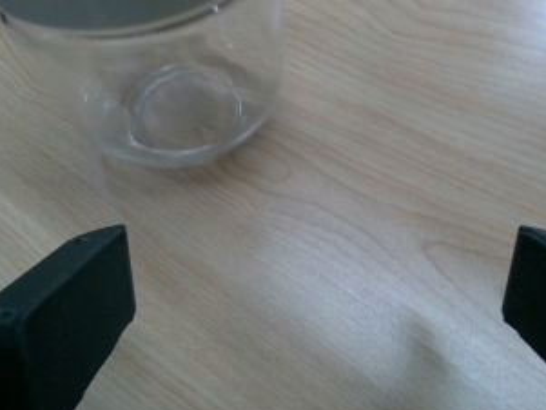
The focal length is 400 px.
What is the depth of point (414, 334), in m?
0.120
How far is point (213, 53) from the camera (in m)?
0.168
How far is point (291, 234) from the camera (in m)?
0.137
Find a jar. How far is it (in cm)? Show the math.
Location: (153, 98)
Edges: (44, 83), (280, 83)
Apparent span = 280 - 44 = 236 px
Real span ~ 10.4 cm
Distance from the camera = focal length * real span / apparent span = 400 * 10.4 / 236 = 17.6 cm
